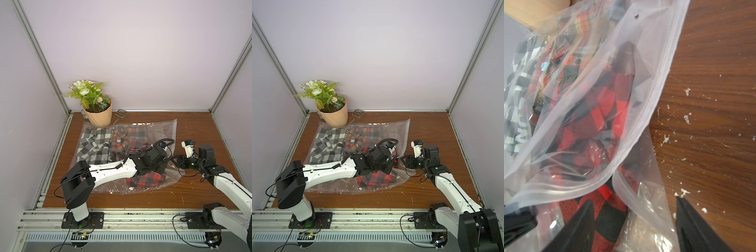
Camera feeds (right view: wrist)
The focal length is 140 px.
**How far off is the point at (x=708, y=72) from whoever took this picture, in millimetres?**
It's 209 mm away.

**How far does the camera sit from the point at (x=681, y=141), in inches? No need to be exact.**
About 8 in from the camera.

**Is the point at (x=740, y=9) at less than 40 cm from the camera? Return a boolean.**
true

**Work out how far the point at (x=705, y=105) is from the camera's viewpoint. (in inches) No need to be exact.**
It's about 8 in away.

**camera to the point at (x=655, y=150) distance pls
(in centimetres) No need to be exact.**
It's about 21 cm away.

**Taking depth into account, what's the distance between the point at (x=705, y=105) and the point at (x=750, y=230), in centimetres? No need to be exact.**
Somewhere around 14 cm.

